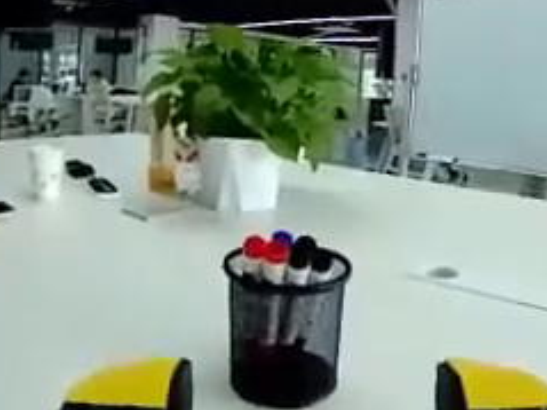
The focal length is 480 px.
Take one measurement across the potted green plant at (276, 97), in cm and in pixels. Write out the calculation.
Real size: about 27.2 cm
Opposite edges: (198, 141), (334, 65)
Size in pixels = sqrt((334 - 198)^2 + (141 - 65)^2) = 156 px
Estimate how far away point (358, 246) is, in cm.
68.8
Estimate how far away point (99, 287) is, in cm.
48.1
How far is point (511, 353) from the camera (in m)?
0.38
